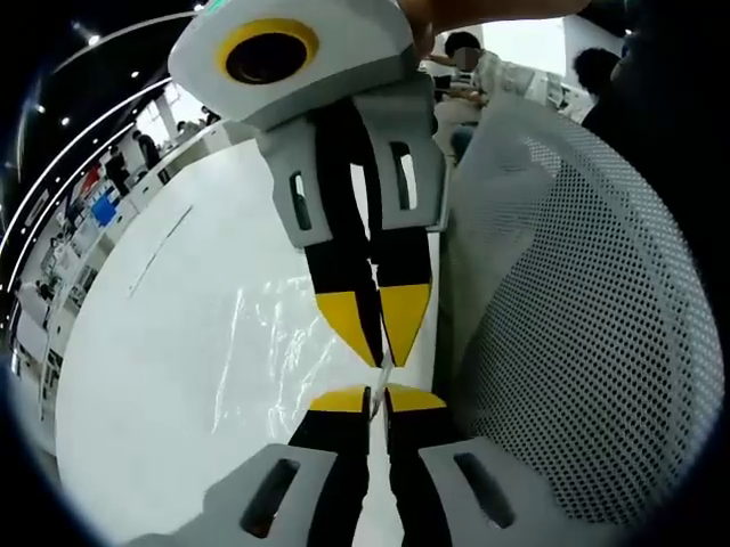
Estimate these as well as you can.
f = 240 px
Give the depth of point (444, 308) relative to the camera. I'd estimate 0.217 m.
please estimate depth for point (444, 321) Roughly 0.208 m from the viewpoint.
the depth at point (327, 359)? Maybe 0.197 m.
What depth does the camera see point (457, 305) at? I'd say 0.206 m.
What's the depth to point (237, 228)? About 0.353 m.
Roughly how far is point (457, 305) from point (327, 359) in the actual scene? It comes to 0.123 m.
is point (172, 293) closer than 0.2 m to the camera No
Need depth of point (484, 223) from the camera. Roughly 0.202 m from the viewpoint.
